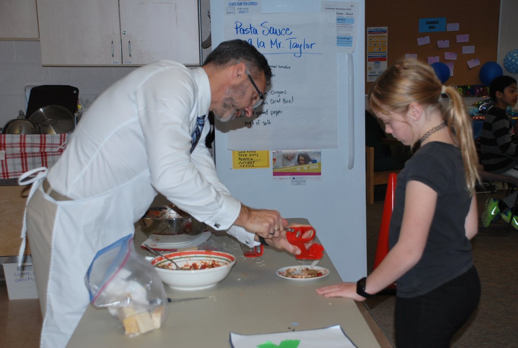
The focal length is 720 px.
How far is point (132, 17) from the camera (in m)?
4.424
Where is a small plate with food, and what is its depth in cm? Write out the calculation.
Pixel: (302, 273)
Opposite edges: (276, 273), (328, 273)
Span in the image = 328 - 276 = 52 px
Actual span ≈ 17.0 cm
Depth = focal length × actual span / span in the image = 720 × 17.0 / 52 = 235.4 cm
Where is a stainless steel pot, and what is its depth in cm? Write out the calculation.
Pixel: (54, 119)
Opposite edges: (29, 116), (75, 122)
Span in the image = √((75 - 29)² + (122 - 116)²) = 46 px
Actual span ≈ 28.1 cm
Depth = focal length × actual span / span in the image = 720 × 28.1 / 46 = 439.8 cm
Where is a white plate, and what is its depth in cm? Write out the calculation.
Pixel: (176, 246)
Opposite edges: (140, 247), (210, 236)
Span in the image = √((210 - 140)² + (247 - 236)²) = 71 px
Actual span ≈ 26.0 cm
Depth = focal length × actual span / span in the image = 720 × 26.0 / 71 = 263.7 cm
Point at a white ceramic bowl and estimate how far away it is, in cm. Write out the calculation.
Pixel: (194, 274)
Opposite edges: (157, 270), (233, 265)
Span in the image = √((233 - 157)² + (270 - 265)²) = 76 px
Actual span ≈ 23.8 cm
Depth = focal length × actual span / span in the image = 720 × 23.8 / 76 = 225.5 cm
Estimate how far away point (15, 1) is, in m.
4.360
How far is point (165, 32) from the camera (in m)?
4.464
